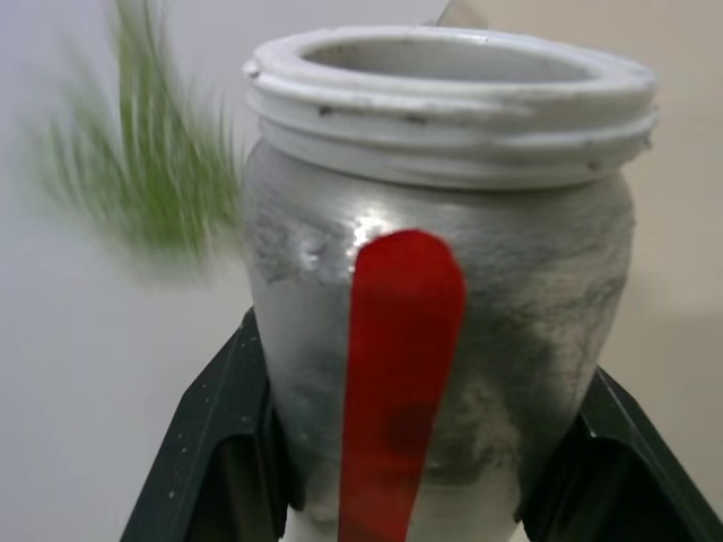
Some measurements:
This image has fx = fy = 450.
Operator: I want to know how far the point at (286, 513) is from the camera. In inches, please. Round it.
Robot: 3 inches
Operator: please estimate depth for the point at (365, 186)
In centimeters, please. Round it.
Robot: 5 centimeters
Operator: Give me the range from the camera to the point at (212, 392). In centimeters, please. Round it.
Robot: 6 centimeters
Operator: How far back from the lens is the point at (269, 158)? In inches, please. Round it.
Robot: 2 inches
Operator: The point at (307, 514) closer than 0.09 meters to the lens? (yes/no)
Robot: Yes
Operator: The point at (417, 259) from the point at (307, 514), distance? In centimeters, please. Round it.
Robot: 4 centimeters
